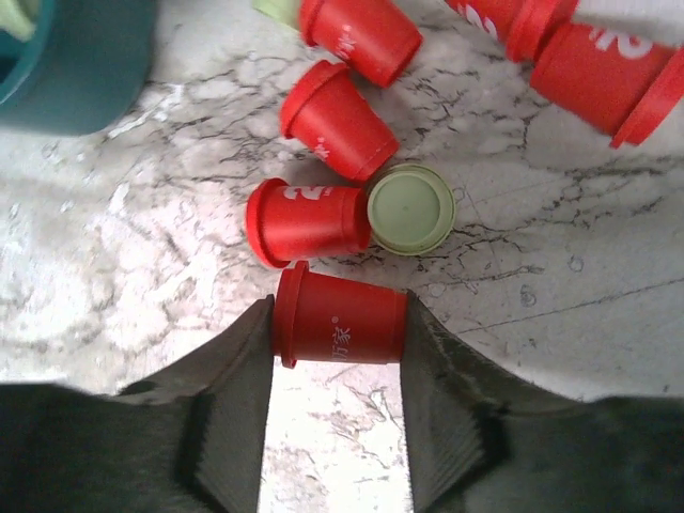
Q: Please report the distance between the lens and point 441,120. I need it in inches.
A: 6.8
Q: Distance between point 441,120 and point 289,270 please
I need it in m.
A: 0.091
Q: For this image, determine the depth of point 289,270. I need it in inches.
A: 5.6
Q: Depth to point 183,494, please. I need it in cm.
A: 6.6
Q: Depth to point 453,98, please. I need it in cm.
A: 17.2
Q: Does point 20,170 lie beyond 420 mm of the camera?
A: Nope
